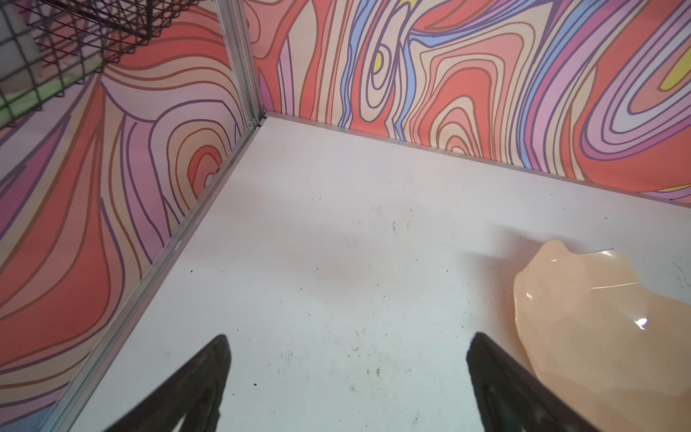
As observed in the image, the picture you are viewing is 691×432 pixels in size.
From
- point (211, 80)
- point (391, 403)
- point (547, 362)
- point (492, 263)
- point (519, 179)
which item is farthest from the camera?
point (519, 179)

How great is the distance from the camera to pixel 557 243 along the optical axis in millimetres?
341

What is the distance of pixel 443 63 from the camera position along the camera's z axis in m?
0.448

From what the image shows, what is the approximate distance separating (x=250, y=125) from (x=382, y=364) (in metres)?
0.540

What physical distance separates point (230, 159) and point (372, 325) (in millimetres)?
422

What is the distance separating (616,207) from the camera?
492 mm

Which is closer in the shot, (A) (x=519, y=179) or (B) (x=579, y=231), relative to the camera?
(B) (x=579, y=231)

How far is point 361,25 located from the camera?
429 millimetres

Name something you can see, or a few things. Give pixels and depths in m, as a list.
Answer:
- bowl (598, 336): 0.335 m

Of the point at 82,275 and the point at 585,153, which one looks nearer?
the point at 82,275

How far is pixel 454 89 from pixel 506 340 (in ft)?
1.364

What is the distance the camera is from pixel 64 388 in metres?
0.292

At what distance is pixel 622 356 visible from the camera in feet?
1.055

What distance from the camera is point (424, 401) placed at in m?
0.281

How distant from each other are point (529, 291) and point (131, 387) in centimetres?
50.1

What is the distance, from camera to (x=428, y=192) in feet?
1.529

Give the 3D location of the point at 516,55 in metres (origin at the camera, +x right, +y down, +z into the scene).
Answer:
(0.293, -0.254, 0.416)

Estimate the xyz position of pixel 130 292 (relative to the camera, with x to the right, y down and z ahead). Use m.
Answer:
(-0.321, 0.111, 0.356)
